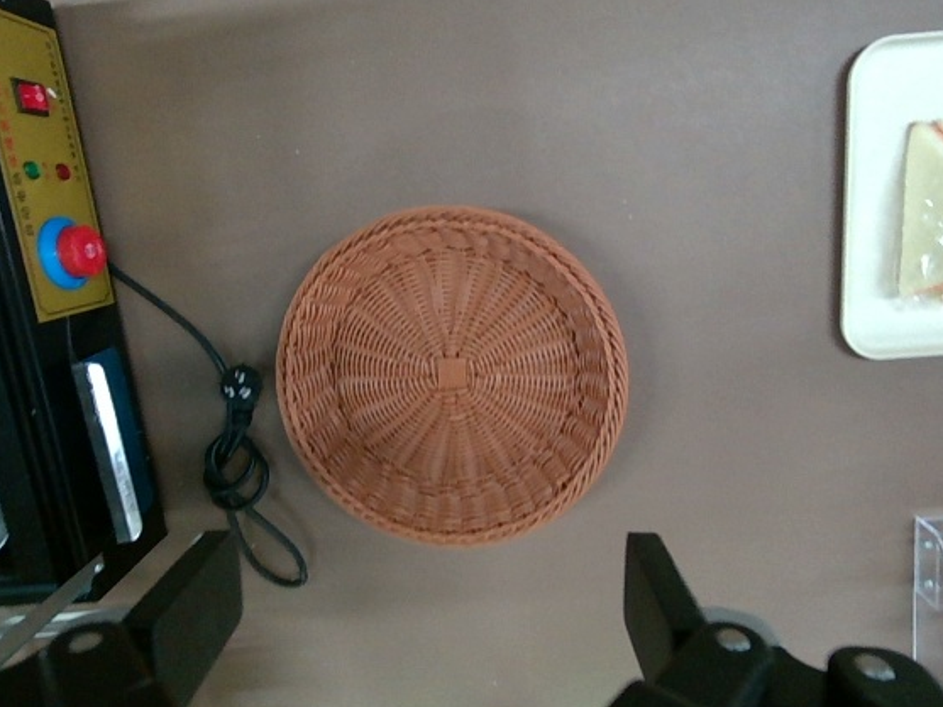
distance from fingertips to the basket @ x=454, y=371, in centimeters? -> 42.5 cm.
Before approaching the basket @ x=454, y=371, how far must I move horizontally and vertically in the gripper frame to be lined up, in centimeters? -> 1.5 cm left, then 5.5 cm down.
